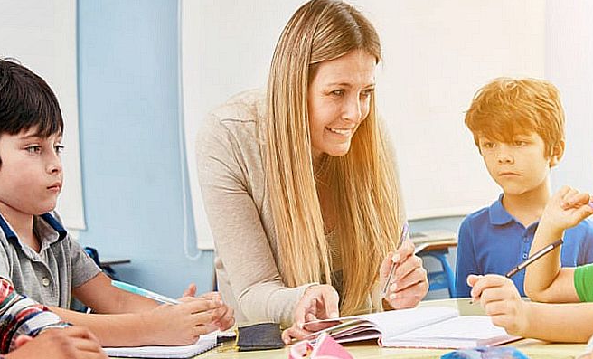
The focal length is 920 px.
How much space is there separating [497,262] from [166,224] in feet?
1.83

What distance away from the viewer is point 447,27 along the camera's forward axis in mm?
1481

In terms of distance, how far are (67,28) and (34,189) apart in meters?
0.28

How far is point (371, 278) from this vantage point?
5.03ft

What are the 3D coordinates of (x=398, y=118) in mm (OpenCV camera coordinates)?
(168, -100, 1510)

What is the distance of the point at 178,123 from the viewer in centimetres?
156

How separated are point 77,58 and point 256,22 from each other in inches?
12.2

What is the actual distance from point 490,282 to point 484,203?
0.43ft

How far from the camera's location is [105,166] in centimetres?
157

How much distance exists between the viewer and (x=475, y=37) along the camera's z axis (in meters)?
1.47

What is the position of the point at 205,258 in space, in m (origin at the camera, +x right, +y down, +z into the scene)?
(-0.15, 0.13, 1.57)

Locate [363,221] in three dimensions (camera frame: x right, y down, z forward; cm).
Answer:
(11, 7, 154)

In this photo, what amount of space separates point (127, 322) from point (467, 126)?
2.09ft

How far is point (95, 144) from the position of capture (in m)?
1.57

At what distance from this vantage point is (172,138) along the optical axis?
156 cm

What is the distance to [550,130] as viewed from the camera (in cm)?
146

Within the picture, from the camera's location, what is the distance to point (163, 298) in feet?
5.14

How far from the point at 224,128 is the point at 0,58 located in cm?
38
